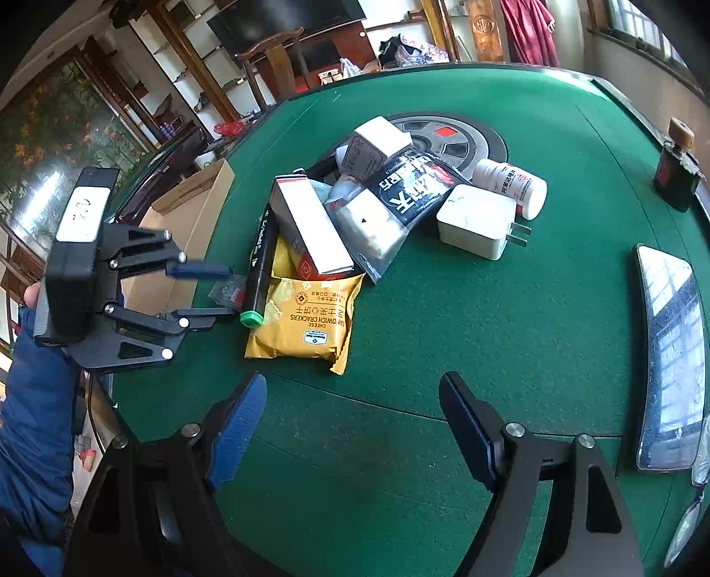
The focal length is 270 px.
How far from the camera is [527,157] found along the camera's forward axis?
20.5cm

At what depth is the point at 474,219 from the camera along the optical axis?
0.161 meters

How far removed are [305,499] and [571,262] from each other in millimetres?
236

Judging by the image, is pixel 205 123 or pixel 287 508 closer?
pixel 287 508

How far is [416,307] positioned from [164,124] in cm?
366.6

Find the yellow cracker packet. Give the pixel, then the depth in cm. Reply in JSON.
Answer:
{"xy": [306, 315], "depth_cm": 16.9}

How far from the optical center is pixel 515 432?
0.213 ft

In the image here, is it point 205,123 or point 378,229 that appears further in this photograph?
point 205,123

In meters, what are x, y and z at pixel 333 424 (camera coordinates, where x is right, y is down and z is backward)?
(-0.012, 0.076, -0.154)

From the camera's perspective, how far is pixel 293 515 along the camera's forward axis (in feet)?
0.426

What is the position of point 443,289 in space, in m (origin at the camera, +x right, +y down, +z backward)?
(0.060, -0.007, -0.173)

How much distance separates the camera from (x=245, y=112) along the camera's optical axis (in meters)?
2.234

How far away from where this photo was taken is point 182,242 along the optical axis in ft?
1.128

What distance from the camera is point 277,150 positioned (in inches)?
15.94

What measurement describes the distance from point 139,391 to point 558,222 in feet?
1.498

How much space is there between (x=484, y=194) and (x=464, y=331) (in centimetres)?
9.9

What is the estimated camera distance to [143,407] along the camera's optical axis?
0.737 feet
